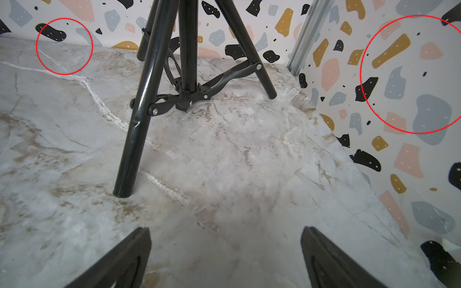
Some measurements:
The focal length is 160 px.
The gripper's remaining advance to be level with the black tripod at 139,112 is 0.077 m.
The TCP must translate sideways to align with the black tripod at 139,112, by 0.079 m to the left.
